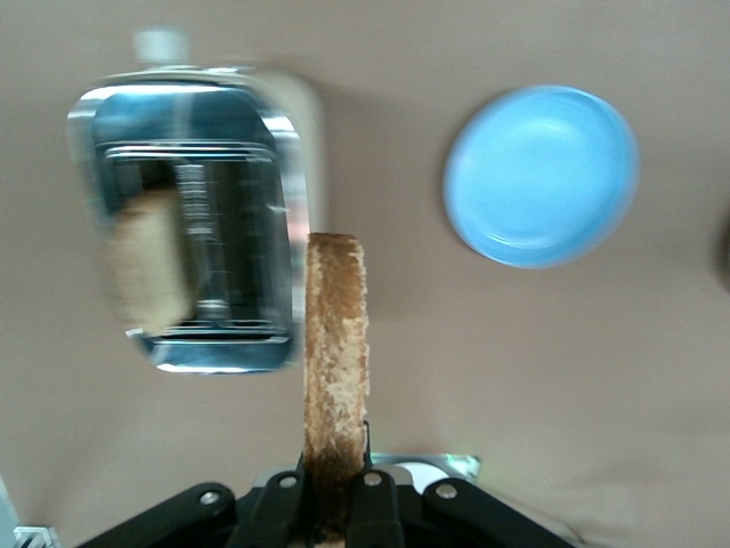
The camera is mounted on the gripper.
Input: Camera-to-spot at (x=285, y=531) range? I need it in centimeters. A rough figure will do. Number only.
Output: 9
Input: For this image, determine the depth of the spot at (x=147, y=307). I need it in centimeters. A rough figure will do. Number only.
Output: 32
Input: distance camera the spot at (x=404, y=419)
I need it in centimeters. A rough figure will do. Number only.
Output: 67
Input: How far back from the spot at (x=260, y=179) is the spot at (x=50, y=475) along the optical axis? I need it in centimeters. A rough figure will do. Number only.
Output: 39
Input: In this picture, how far from the camera is the spot at (x=254, y=276)? I need it in centimeters. A rough figure will do. Number only.
Output: 37
Input: what is distance of the spot at (x=373, y=301) to the camera
I need it in centimeters. A rough figure will do. Number only.
Output: 57
Input: What's the distance between the spot at (x=373, y=301) and the spot at (x=254, y=276)? I need it in centimeters. A rough figure will do. Number only.
Output: 23
